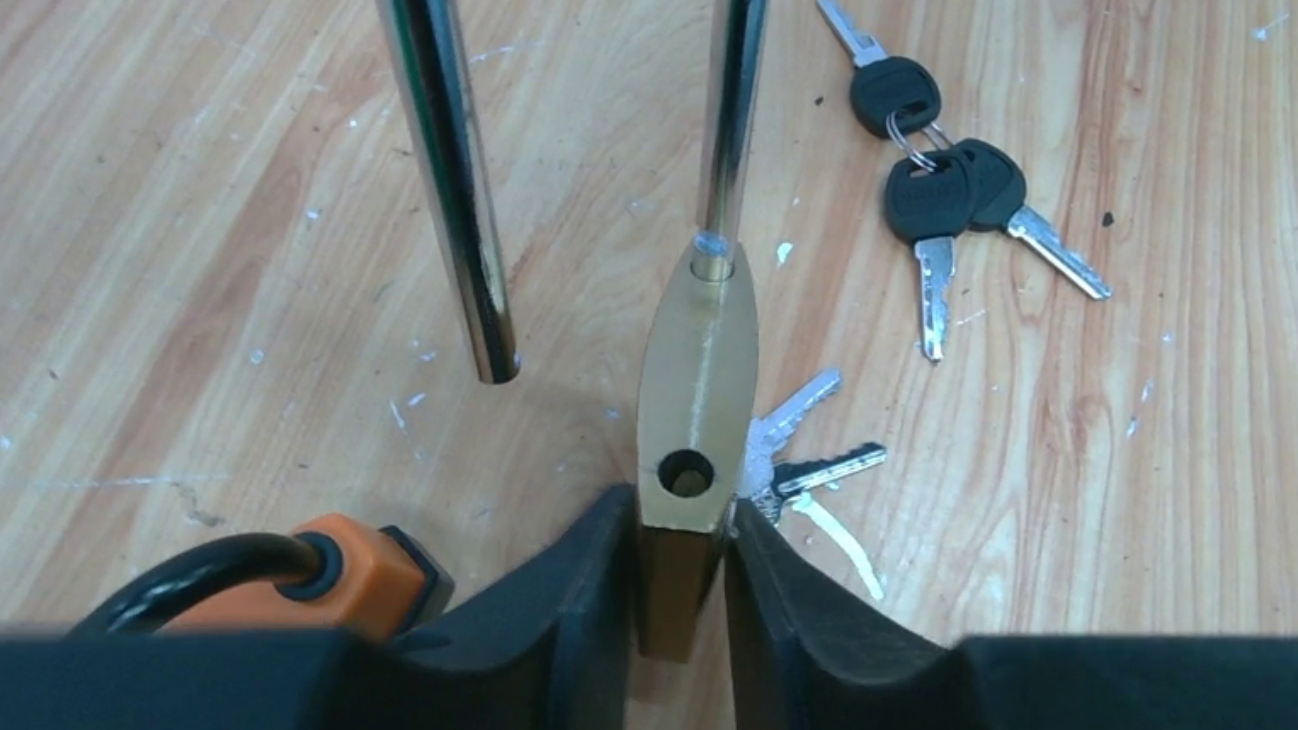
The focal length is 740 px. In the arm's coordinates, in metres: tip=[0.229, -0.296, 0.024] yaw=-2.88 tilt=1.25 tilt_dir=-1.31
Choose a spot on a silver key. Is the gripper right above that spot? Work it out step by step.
Silver key: at (1031, 228)
Going straight down, the gripper lands at: (673, 507)
Gap right in the image ≈ 0.090 m
Gap up in the image ≈ 0.077 m
Image right, in the arm's axes = (cos(yaw), sin(yaw)) = (cos(-2.88), sin(-2.88)) = (-0.966, -0.259)
Image up, in the arm's axes = (-sin(yaw), cos(yaw)) = (0.259, -0.966)
Move = gap right × image right + gap up × image up = 0.090 × (-0.966, -0.259) + 0.077 × (0.259, -0.966) = (-0.067, -0.098) m
Goal = tip + move = (0.229, -0.296) + (-0.067, -0.098) = (0.162, -0.394) m
Length of the move = √((-0.067)² + (-0.098)²) = 0.119 m
Lined up (within 0.02 m)? 0.119 ≥ 0.02, so no
